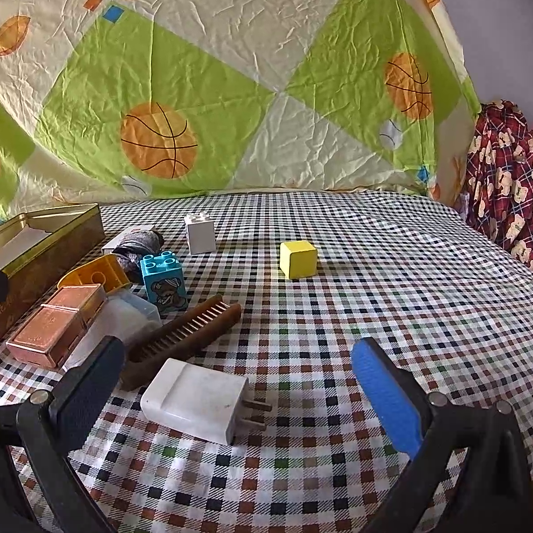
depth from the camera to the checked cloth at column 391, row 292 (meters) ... 0.23
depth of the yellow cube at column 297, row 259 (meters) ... 0.25
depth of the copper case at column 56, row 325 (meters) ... 0.13
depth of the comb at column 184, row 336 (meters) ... 0.18
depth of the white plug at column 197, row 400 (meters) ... 0.12
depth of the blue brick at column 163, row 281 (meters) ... 0.21
